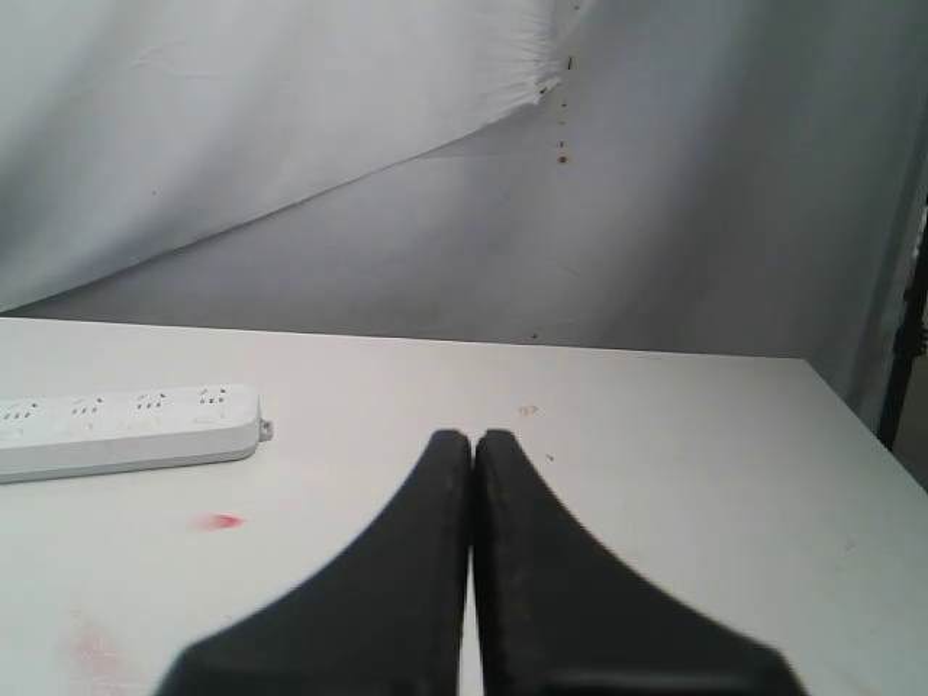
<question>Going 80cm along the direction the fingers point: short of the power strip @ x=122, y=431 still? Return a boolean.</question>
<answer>False</answer>
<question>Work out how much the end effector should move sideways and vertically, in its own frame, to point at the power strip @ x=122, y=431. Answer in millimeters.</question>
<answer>231mm left, 171mm down.</answer>
